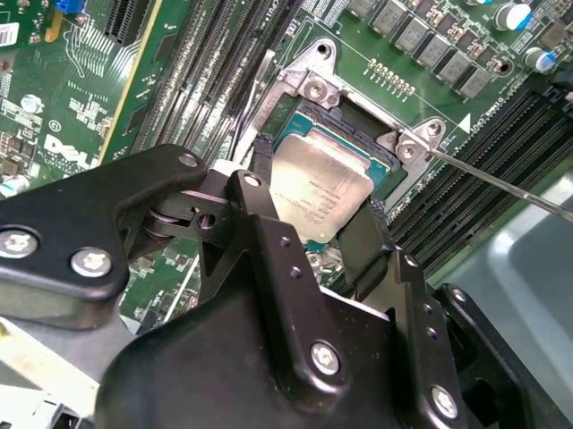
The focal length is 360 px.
Operator: From the camera, how far is pixel (103, 130), in cm?
Robot: Roughly 15.5 cm from the viewpoint.
Operator: dist the cpu near (320, 189) to the thin latch lever near (501, 183), in cm?
Robot: Roughly 6.4 cm in a straight line.
Operator: In this picture, how far from the camera is the open motherboard socket near (315, 89), in cm?
Robot: 13.7 cm.
Operator: distance camera the thin latch lever near (501, 183)
Measure in cm.
Robot: 11.0 cm from the camera.
Operator: how far away is the open motherboard socket near (315, 89) from pixel (485, 155)
Measure in cm.
Robot: Straight line: 7.9 cm.
Operator: Report the depth value at the cpu near (320, 189). Measure in cm.
Robot: 14.4 cm or so.
Operator: For this image, determine the depth of pixel (62, 214). Measure in cm.
Robot: 6.7 cm or so.
Operator: Can you tell how far pixel (412, 308) is from the camera, in cm?
Robot: The camera is 9.0 cm from pixel (412, 308).
